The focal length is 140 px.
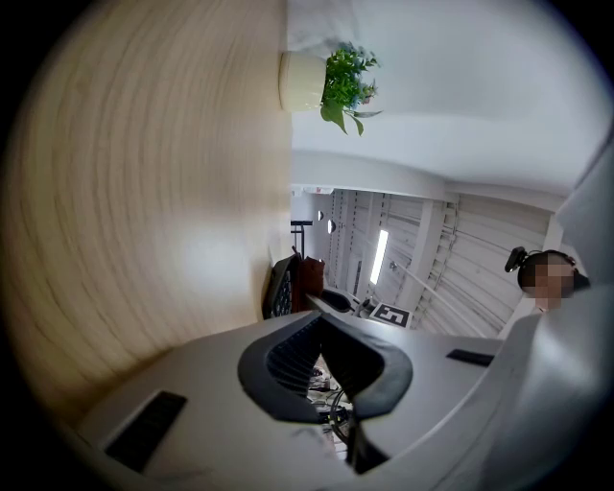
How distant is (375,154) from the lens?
1001 mm

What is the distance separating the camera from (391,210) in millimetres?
3126

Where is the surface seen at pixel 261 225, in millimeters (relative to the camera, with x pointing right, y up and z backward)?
(-71, 18, -169)

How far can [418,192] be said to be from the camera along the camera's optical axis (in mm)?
1397

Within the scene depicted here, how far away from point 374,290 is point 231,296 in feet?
13.487

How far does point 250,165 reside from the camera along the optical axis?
11.7 centimetres

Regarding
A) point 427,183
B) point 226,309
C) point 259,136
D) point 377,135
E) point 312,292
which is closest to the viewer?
point 226,309

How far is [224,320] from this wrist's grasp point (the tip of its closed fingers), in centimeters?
7.6

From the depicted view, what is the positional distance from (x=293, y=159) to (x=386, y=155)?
761 mm

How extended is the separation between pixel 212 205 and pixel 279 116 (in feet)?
0.914

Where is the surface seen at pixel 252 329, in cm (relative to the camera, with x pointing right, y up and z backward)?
(-4.1, -5.5, -7.6)

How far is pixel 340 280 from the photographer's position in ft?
15.631

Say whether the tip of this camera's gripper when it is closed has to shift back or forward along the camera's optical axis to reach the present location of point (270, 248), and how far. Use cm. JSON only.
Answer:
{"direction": "forward", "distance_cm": 11.1}

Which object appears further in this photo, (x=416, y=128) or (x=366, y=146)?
(x=366, y=146)

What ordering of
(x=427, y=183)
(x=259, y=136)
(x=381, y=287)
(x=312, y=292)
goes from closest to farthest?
1. (x=259, y=136)
2. (x=312, y=292)
3. (x=427, y=183)
4. (x=381, y=287)

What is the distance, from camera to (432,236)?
186.6cm

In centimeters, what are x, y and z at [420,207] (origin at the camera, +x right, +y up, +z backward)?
(183.6, 59.4, -228.7)

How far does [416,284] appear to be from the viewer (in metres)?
2.146

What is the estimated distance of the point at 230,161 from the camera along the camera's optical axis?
3.08 inches

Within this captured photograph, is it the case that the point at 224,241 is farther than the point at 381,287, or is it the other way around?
the point at 381,287

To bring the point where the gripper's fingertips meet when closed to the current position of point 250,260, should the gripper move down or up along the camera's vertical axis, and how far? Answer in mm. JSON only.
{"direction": "up", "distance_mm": 34}

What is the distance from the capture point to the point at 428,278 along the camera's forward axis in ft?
6.922

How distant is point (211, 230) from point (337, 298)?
267 mm

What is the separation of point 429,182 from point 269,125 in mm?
1852

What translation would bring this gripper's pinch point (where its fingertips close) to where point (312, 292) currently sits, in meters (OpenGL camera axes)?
(-0.021, -0.043, -0.149)

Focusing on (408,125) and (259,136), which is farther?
(408,125)

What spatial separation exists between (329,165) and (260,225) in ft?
3.993
